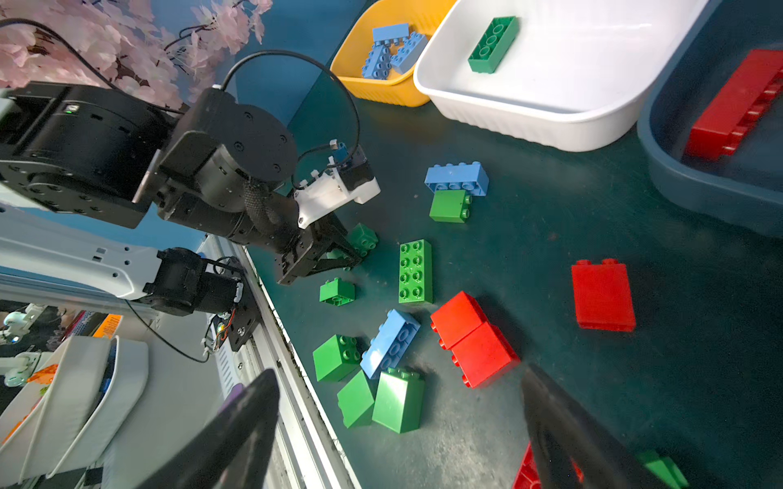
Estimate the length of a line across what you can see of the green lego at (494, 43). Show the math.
Physical span ≈ 4.0 cm
Edge pixels: (481, 36), (507, 51)
Span in the image = √((507 − 481)² + (51 − 36)²) = 30 px
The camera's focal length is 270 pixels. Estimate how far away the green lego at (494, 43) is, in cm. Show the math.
Depth = focal length × physical span / span in the image = 270 × 4.0 / 30 = 36.0 cm
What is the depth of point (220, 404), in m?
0.431
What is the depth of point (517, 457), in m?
0.205
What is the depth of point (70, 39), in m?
0.364
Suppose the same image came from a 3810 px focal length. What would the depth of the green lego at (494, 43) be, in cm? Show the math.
Depth = focal length × physical span / span in the image = 3810 × 4.0 / 30 = 508.0 cm
